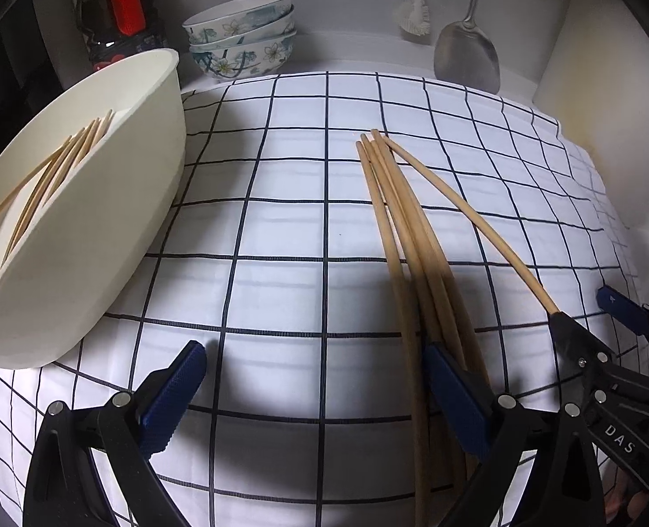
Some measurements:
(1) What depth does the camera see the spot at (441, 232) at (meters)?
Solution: 0.149 meters
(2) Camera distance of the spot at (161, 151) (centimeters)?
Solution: 11.1 centimeters
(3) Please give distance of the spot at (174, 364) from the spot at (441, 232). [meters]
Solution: 0.151 meters
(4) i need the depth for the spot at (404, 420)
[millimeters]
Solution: 101 millimeters
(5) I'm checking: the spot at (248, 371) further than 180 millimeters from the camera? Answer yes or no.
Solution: no
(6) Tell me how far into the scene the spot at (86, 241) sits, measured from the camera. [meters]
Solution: 0.076 meters
